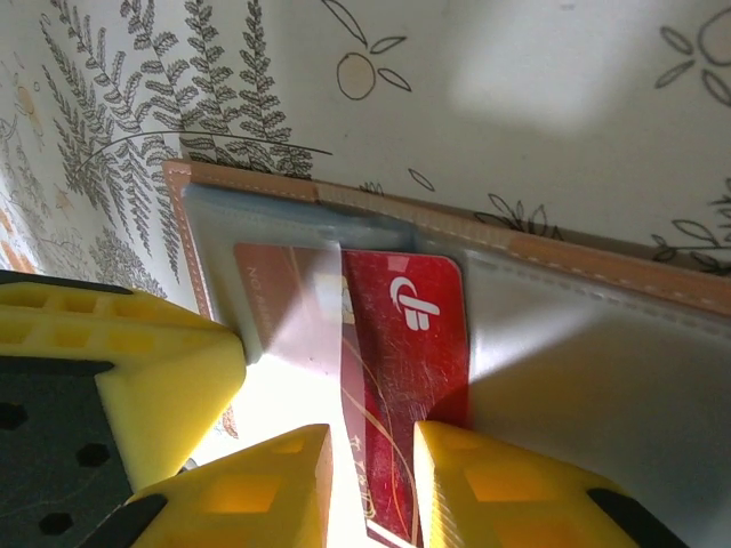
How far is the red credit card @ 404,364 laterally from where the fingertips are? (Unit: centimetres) 0.6 centimetres right.
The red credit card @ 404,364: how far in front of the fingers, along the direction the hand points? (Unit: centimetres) About 0.6 centimetres.
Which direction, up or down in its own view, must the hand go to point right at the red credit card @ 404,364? It has to go up to point at the red credit card @ 404,364.
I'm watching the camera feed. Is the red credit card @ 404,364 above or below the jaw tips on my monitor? The red credit card @ 404,364 appears above the jaw tips in the picture.
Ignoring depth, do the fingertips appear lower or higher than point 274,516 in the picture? The fingertips are higher in the picture.
